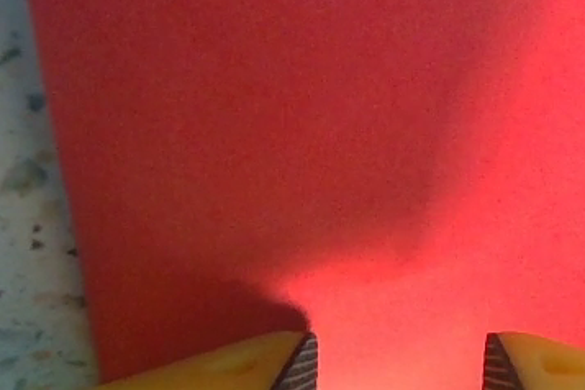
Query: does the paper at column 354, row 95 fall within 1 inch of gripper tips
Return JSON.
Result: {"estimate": false}
